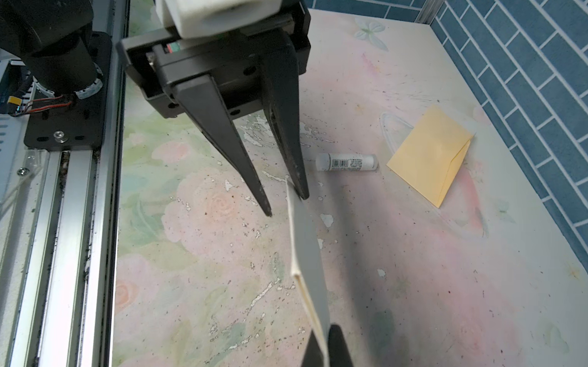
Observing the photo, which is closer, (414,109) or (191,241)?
(191,241)

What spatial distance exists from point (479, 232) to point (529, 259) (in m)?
0.098

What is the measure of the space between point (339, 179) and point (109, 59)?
37.9 cm

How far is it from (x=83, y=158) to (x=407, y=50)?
0.662 meters

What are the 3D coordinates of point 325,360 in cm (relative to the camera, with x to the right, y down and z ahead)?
(1.0, 4.8, 7.3)

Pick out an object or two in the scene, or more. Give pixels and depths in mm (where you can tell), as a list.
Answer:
- bench (426, 288): 344 mm
- envelope (428, 155): 465 mm
- letter (307, 253)
- glue stick (346, 161): 394 mm

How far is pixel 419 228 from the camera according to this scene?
38.7cm

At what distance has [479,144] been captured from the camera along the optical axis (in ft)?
1.679

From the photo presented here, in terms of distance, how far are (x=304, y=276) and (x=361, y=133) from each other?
0.409 metres

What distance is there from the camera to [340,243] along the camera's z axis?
35.4cm

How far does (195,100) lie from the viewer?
0.142 metres

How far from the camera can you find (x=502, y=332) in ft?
1.090

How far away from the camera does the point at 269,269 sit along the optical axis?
12.72 inches

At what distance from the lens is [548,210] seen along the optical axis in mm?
481

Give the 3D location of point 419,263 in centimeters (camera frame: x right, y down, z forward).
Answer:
(18.6, 11.0, 36.0)

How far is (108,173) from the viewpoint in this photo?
348 millimetres

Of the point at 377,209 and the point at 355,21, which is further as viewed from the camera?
the point at 355,21
